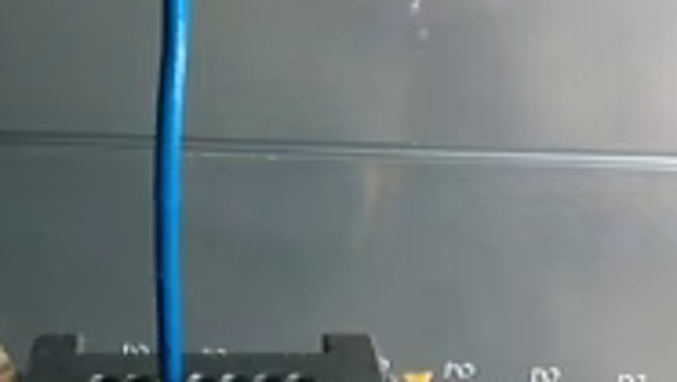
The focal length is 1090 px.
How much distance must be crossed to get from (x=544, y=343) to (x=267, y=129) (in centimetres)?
8.4

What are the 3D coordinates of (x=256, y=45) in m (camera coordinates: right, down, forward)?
(-0.019, -0.034, 0.259)

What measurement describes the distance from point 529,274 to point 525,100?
0.041 meters

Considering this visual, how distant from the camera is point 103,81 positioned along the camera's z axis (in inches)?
10.21

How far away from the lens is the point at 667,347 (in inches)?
10.71

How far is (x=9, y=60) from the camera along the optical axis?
0.258 metres

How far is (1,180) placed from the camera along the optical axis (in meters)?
0.263

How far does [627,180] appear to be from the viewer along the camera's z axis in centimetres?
26.6

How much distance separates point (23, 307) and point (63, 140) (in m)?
0.044

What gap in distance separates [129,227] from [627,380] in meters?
0.125

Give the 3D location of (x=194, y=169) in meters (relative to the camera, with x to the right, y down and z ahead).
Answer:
(-0.035, -0.005, 0.263)

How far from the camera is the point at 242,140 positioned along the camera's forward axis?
262 mm

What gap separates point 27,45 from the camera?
258 millimetres

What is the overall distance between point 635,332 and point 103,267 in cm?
12.8

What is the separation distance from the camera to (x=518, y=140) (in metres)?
0.264

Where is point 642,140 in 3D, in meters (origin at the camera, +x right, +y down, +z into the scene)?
(0.068, -0.011, 0.264)

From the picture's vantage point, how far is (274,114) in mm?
262

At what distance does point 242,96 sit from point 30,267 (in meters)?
0.068
